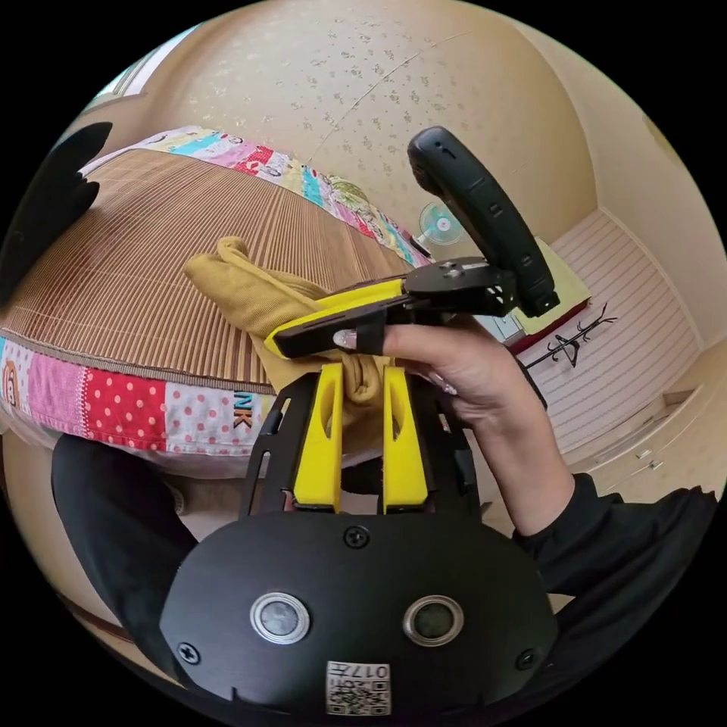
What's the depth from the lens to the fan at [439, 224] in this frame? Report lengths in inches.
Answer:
53.6
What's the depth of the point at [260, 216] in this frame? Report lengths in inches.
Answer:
17.5
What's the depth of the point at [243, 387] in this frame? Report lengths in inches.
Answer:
9.5
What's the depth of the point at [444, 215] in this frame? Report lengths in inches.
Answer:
51.3
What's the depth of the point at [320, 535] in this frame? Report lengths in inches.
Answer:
1.8
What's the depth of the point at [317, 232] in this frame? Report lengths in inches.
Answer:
23.6
